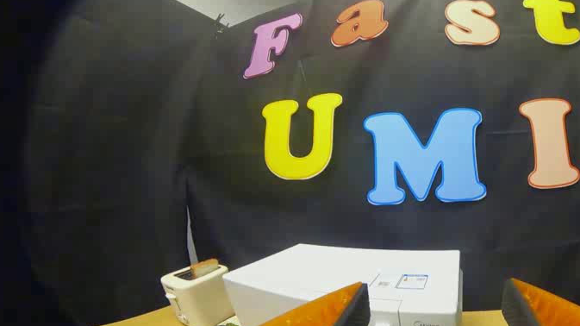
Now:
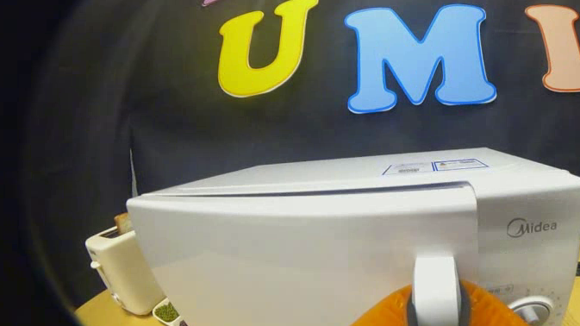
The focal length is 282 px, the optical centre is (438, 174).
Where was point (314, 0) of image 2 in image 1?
[338, 98]
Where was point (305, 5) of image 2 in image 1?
[331, 103]
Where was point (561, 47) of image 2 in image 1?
[549, 144]
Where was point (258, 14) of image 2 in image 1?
[294, 103]
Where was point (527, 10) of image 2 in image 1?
[521, 107]
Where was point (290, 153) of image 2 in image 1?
[324, 228]
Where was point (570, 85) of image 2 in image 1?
[553, 182]
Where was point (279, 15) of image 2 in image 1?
[311, 110]
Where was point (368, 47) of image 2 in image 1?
[382, 149]
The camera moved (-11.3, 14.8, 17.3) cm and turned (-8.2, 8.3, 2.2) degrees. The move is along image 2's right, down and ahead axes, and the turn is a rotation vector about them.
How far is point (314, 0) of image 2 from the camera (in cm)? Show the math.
Match in image 1: (338, 98)
Lens distortion: too large to triangulate
Depth by eye ≈ 55.9 cm
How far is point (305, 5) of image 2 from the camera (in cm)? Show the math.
Match in image 1: (331, 103)
Lens distortion: too large to triangulate
Depth by eye ≈ 56.0 cm
